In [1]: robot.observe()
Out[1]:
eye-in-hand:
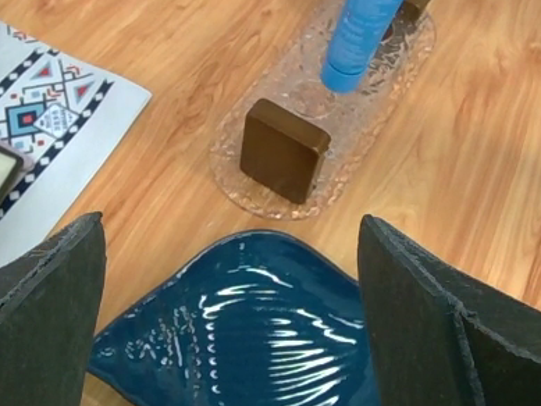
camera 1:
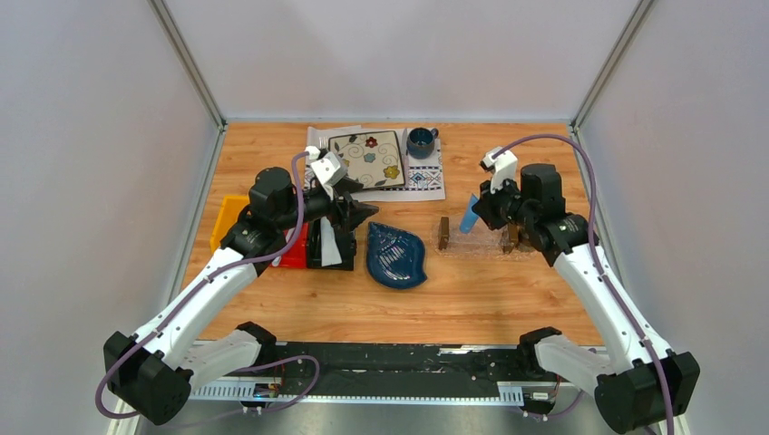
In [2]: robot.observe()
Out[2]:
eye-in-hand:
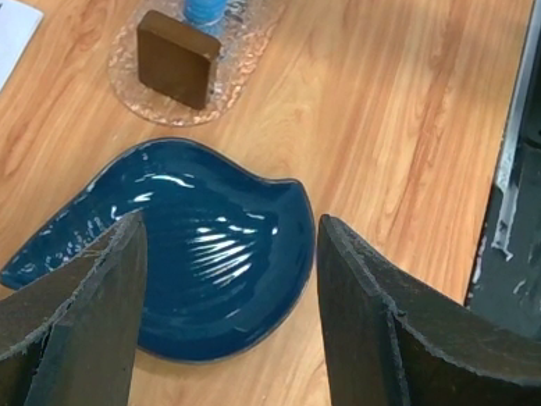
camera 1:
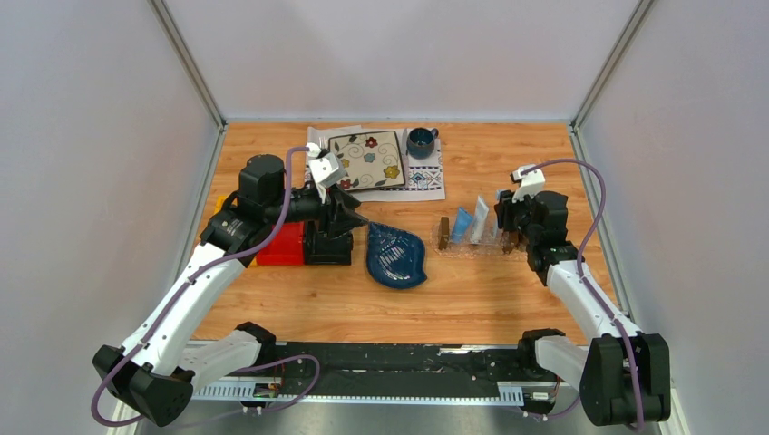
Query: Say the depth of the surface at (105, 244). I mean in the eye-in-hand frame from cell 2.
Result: 11.9 cm
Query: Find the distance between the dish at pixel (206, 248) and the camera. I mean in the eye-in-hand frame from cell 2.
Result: 42.6 cm
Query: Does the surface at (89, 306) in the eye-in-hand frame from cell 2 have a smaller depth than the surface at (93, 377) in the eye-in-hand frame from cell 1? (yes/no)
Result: yes
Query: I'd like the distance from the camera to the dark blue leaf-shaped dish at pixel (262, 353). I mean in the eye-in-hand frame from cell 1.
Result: 39.9 cm
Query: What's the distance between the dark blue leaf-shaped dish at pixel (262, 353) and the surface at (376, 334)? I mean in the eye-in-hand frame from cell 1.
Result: 27.7 cm
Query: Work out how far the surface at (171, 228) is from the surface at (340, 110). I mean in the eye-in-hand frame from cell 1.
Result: 18.0 cm
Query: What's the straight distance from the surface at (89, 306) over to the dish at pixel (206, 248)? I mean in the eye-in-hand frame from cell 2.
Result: 33.8 cm
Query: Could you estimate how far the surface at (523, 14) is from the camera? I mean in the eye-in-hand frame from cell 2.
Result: 58.1 cm
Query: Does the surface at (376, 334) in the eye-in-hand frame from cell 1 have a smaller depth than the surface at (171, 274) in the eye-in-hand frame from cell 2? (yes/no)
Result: yes
